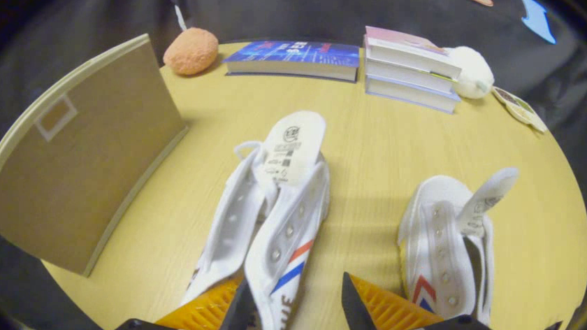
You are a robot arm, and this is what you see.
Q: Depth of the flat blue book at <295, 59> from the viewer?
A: 0.391 m.
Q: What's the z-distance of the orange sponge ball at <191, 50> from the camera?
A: 0.415 m.
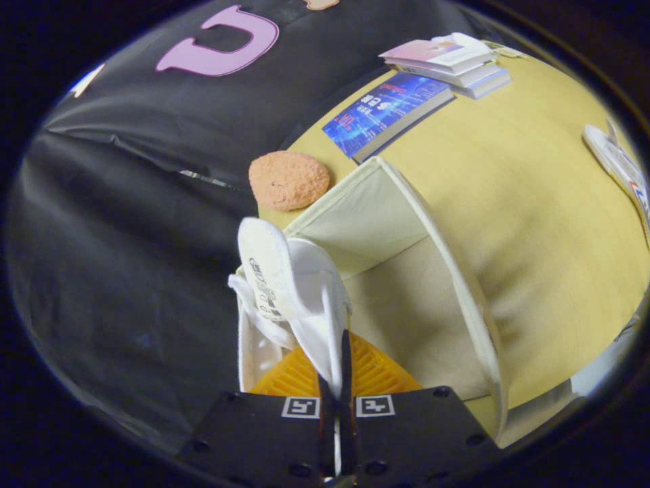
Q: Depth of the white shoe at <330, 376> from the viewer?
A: 0.091 m.
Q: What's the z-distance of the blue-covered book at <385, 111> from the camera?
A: 0.336 m.
